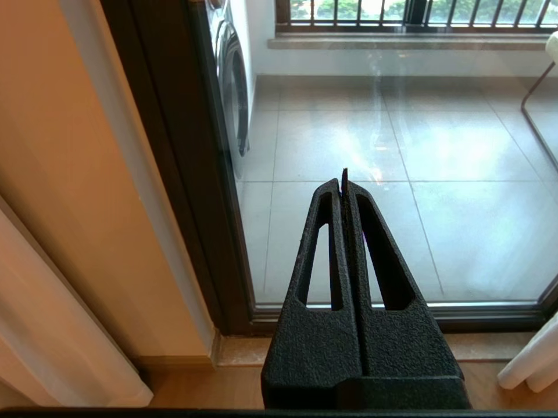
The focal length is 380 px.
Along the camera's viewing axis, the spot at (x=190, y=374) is 1101 millimeters out.
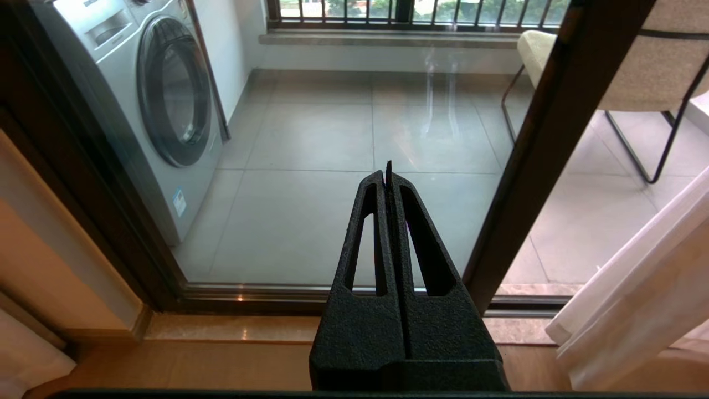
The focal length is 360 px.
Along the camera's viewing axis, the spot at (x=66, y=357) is 986 millimeters out.
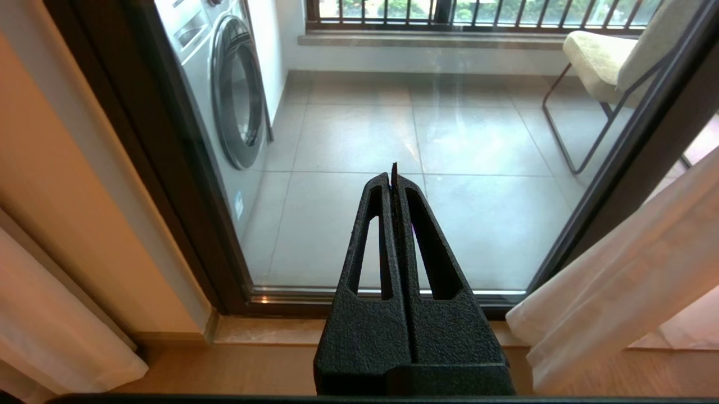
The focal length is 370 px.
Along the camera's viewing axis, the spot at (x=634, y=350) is 1108 millimeters out.
